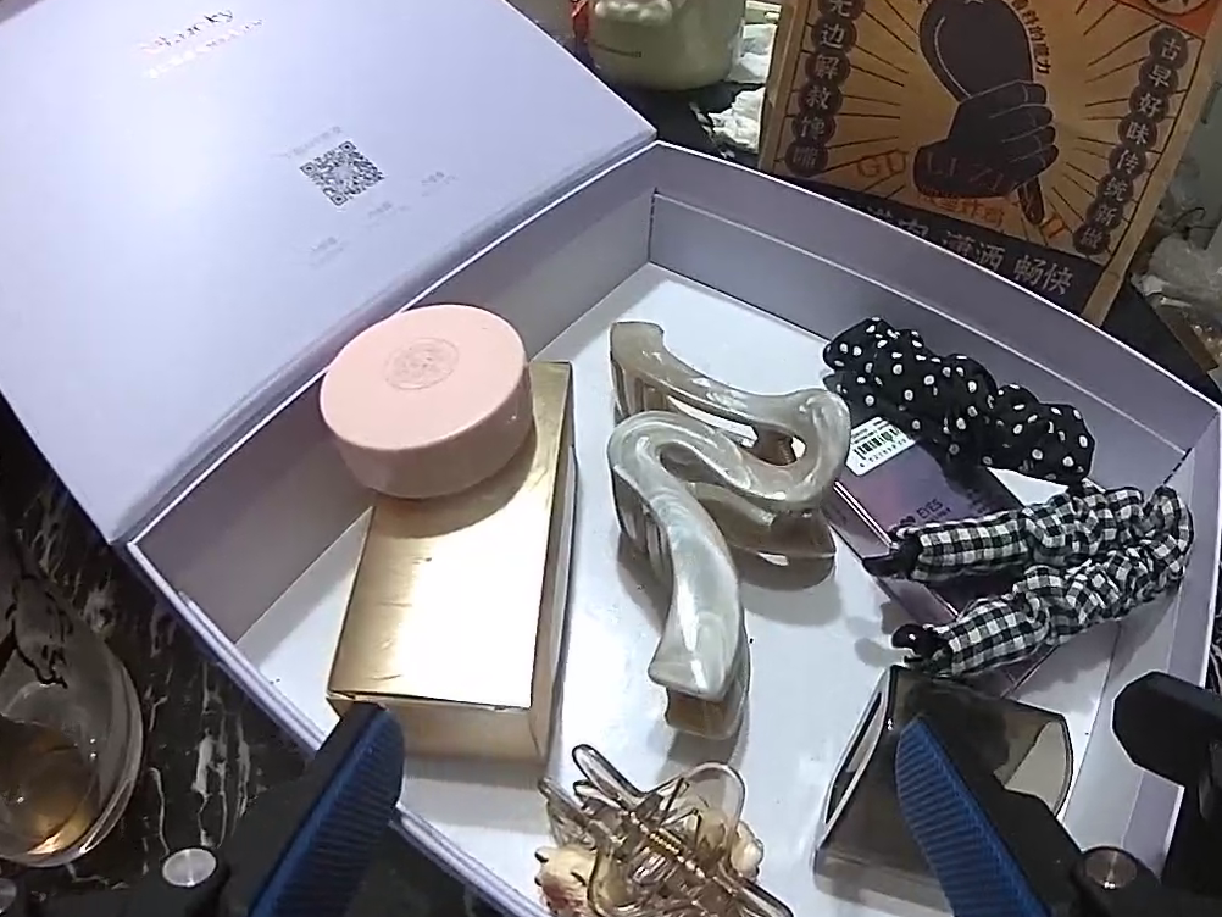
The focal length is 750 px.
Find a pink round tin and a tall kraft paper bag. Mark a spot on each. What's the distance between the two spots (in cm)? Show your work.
Pink round tin: at (428, 394), depth ≈ 16.1 cm
Tall kraft paper bag: at (999, 5), depth ≈ 18.0 cm
Difference in the image plane ≈ 21.2 cm
Depth difference = 18.0 - 16.1 = 1.9 cm
Total distance = sqrt(difference in the image plane^2 + depth difference^2) = sqrt(21.2^2 + 1.9^2) = 21.3 cm
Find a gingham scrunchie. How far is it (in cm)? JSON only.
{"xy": [1049, 566], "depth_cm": 17.3}
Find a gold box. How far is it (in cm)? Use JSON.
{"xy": [451, 612], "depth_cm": 15.4}
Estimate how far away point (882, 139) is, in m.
0.229
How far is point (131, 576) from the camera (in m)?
0.198
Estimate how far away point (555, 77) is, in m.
0.235
